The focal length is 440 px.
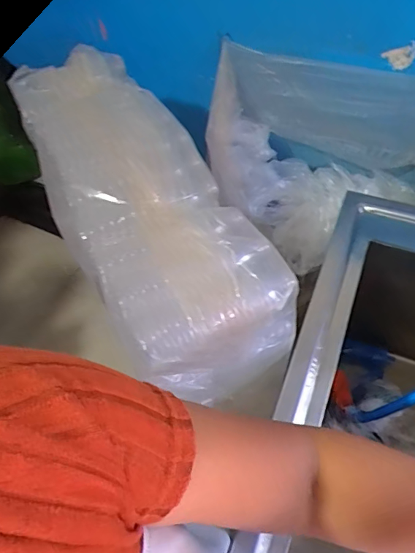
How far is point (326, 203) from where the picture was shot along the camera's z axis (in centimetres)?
95.7

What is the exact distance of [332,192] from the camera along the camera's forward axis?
955 mm

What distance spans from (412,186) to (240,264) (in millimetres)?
611

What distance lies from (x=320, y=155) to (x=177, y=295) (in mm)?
600

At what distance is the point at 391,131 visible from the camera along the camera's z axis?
2.879 feet

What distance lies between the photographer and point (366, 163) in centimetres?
94.8

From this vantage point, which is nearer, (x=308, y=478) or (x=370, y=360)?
(x=308, y=478)

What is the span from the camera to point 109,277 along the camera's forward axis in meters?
0.563

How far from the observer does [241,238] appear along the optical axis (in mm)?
575

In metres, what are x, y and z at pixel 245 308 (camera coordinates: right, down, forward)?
(0.045, 0.038, 0.524)

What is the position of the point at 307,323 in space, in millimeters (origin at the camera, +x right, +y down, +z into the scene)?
(151, 71, 671)

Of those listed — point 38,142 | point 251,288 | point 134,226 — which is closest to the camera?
point 251,288

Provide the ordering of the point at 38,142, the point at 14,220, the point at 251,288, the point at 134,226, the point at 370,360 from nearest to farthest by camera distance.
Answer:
the point at 251,288 < the point at 134,226 < the point at 38,142 < the point at 370,360 < the point at 14,220

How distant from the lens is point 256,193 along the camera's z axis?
0.935 metres

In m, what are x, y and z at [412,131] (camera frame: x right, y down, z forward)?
(0.398, -0.281, 0.857)

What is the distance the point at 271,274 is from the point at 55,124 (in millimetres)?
454

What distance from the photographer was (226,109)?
92.3 centimetres

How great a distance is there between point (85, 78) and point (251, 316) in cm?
54.3

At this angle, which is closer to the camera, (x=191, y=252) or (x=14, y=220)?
(x=191, y=252)

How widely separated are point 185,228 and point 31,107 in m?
0.434

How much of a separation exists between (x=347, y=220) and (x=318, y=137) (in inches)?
10.60

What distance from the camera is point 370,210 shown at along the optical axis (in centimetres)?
78.8

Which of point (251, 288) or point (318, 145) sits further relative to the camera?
point (318, 145)
